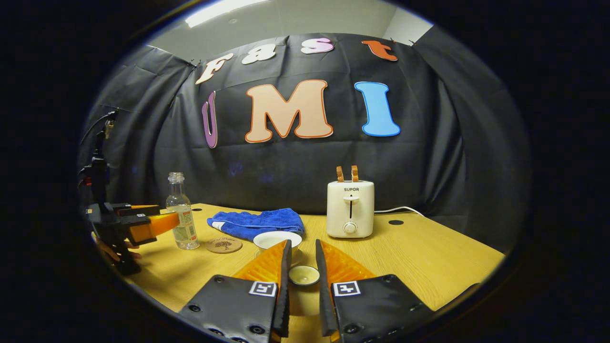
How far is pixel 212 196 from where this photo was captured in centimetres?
73.7

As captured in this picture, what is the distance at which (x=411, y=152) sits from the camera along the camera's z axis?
0.506 m

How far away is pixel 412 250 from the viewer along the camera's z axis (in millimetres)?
241

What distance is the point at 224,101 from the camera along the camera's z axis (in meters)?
0.659

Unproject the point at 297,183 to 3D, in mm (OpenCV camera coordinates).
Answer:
(-32, 38, 637)

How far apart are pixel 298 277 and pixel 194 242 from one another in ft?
1.064

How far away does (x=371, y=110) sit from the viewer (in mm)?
541

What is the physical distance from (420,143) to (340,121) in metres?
0.364

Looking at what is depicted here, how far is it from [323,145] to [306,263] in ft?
1.583

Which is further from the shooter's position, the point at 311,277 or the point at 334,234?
the point at 334,234

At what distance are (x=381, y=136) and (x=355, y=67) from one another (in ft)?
1.414

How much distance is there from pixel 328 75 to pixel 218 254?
863 millimetres

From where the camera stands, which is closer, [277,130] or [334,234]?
[334,234]

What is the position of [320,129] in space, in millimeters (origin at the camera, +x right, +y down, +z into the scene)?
(64, -214, 587)

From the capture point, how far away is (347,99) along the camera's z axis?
22.04 inches

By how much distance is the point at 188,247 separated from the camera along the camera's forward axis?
241 mm

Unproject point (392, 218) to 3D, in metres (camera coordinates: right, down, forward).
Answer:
(0.342, 0.189, 0.498)

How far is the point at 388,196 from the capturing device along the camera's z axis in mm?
554

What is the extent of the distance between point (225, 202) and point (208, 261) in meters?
0.560

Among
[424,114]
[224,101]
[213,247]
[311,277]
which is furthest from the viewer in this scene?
[224,101]

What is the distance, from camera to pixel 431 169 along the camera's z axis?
1.579 ft

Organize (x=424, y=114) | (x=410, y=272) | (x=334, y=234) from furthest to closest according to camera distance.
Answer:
(x=424, y=114), (x=334, y=234), (x=410, y=272)

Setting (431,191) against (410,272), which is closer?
(410,272)
